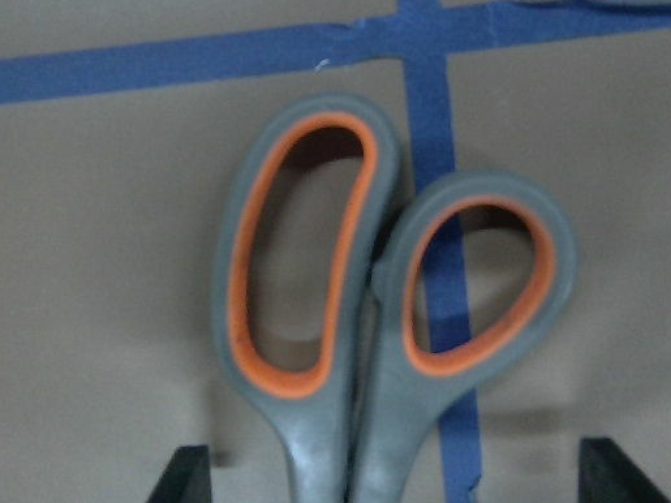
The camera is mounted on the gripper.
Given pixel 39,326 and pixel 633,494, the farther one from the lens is pixel 39,326.
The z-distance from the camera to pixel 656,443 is 150 mm.
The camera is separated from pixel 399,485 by 147 mm.
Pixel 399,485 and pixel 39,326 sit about 95 mm from each other.
